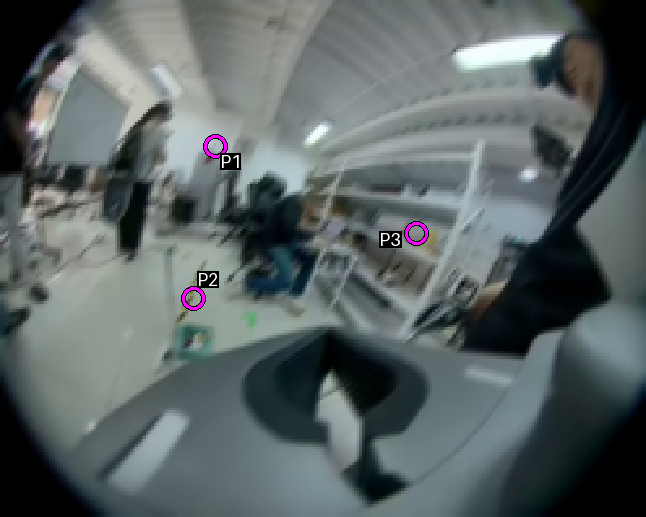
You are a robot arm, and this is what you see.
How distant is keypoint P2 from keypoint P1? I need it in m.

3.65 metres.

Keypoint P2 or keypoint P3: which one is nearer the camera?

Keypoint P2.

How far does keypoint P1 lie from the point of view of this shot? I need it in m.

2.66 metres.

